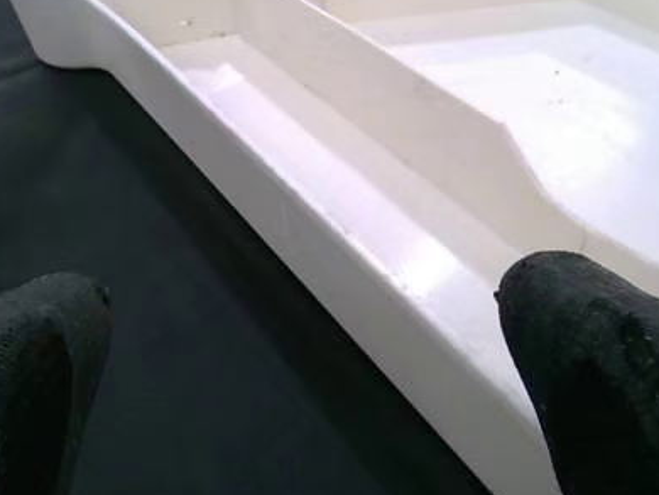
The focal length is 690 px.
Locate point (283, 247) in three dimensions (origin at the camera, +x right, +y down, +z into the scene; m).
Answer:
(-0.013, 0.000, 0.188)

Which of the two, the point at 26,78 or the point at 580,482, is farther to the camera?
the point at 26,78

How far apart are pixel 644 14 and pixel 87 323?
242 mm

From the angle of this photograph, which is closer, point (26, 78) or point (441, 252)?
point (441, 252)

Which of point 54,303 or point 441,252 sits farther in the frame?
point 441,252

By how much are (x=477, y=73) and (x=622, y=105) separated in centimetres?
4.9

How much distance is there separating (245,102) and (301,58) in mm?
25

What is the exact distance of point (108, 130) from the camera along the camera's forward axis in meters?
0.25

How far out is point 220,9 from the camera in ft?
0.86

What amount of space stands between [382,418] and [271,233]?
0.06 metres

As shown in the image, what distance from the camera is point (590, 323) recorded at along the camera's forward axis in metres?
0.08

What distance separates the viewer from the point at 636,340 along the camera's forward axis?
0.248ft

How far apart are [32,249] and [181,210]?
4.9cm

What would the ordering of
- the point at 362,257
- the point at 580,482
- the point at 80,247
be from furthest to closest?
the point at 80,247 > the point at 362,257 > the point at 580,482

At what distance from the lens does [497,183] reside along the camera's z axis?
7.06 inches

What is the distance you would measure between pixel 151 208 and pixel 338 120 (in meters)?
0.07

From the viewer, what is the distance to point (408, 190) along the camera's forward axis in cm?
20.3

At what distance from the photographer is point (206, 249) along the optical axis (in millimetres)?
203

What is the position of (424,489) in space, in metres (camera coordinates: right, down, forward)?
(0.020, 0.052, 0.152)

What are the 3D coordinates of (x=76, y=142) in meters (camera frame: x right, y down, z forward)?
(-0.094, -0.039, 0.244)

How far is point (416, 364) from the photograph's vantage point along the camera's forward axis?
15.1 cm

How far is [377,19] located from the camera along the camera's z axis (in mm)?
271

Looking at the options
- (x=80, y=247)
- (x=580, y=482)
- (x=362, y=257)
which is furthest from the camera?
(x=80, y=247)
